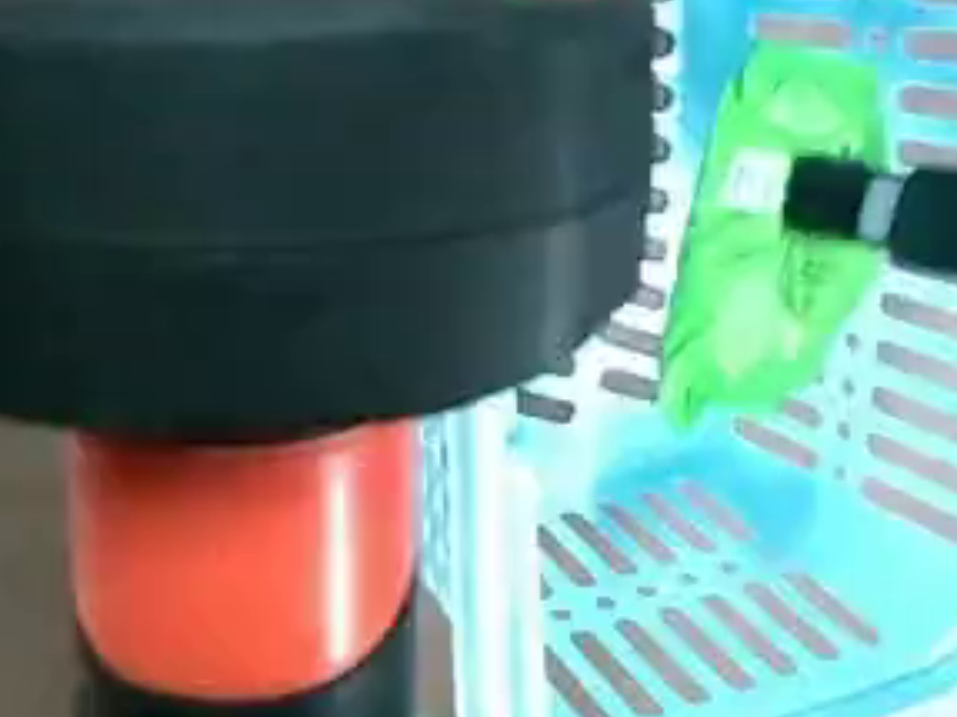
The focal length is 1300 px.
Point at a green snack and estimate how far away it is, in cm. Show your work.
Location: (761, 301)
Opposite edges: (689, 225), (878, 263)
Span in the image = √((878 - 689)² + (263 - 225)²) = 193 px
True span ≈ 6.1 cm
Depth = focal length × true span / span in the image = 1300 × 6.1 / 193 = 41.1 cm
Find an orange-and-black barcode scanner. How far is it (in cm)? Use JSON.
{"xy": [221, 151], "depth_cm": 7.7}
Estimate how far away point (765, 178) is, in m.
0.411
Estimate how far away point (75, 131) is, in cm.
7.6
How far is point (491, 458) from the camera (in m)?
0.345
